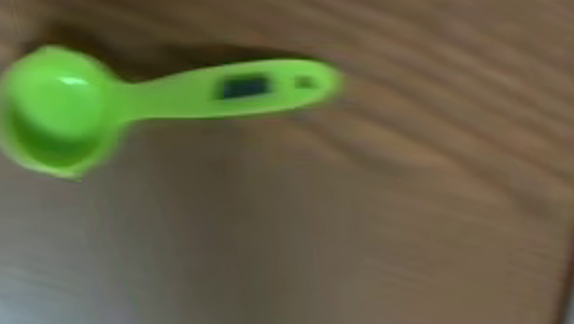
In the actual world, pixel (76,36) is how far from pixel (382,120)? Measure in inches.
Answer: Roughly 5.4 in in a straight line.
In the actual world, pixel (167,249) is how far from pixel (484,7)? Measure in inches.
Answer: Roughly 7.1 in in a straight line.
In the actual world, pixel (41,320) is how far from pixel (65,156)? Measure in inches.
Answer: Roughly 2.7 in in a straight line.
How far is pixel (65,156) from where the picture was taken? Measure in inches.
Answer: Its depth is about 10.6 in.
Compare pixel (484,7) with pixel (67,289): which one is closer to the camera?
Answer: It's pixel (67,289).
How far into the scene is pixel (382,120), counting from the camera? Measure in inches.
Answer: 12.8 in from the camera.
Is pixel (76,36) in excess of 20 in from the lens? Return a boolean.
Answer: false
